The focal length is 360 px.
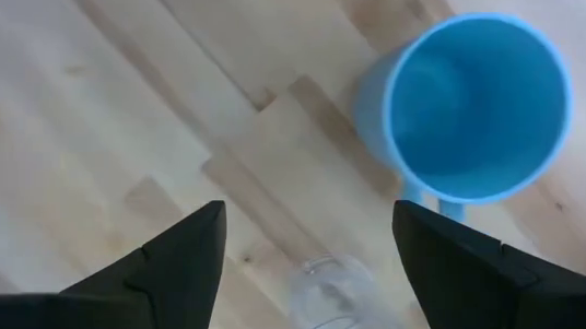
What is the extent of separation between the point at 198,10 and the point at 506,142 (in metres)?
0.207

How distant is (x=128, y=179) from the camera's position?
0.252m

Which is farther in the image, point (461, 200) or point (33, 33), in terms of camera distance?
point (33, 33)

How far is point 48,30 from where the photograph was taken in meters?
0.234

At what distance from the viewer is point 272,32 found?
9.42 inches

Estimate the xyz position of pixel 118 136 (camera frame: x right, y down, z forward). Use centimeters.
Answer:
(-12.3, -2.0, 24.7)

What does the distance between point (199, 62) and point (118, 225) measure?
0.433ft

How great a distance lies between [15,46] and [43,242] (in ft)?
0.460

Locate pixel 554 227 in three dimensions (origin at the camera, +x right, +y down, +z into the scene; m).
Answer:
(0.193, 0.047, 0.265)

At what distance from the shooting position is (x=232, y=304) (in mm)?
269

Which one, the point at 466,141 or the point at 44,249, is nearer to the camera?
the point at 466,141

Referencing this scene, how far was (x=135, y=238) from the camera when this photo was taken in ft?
0.851

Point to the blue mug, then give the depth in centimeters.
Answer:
(480, 107), 22.8 centimeters

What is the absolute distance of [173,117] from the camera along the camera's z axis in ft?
0.808

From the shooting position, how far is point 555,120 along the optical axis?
167mm

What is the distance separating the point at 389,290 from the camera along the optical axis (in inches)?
10.64

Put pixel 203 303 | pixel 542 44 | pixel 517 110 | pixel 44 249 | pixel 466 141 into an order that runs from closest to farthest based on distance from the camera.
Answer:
pixel 203 303 → pixel 542 44 → pixel 517 110 → pixel 466 141 → pixel 44 249

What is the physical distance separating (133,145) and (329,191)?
143 mm
